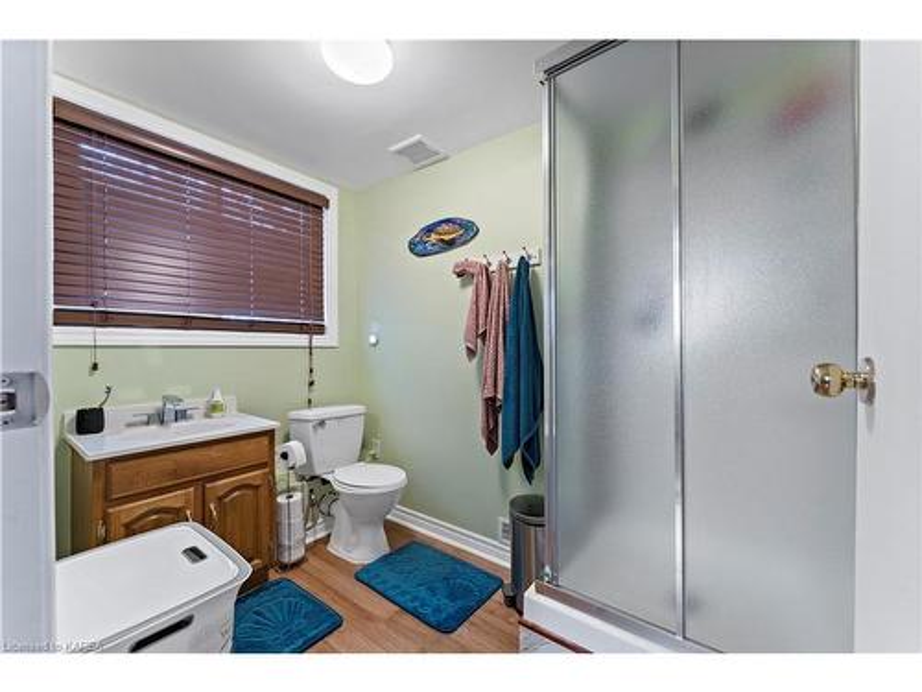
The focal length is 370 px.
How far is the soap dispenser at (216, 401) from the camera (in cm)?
190.7
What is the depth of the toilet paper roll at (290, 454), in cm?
201.6
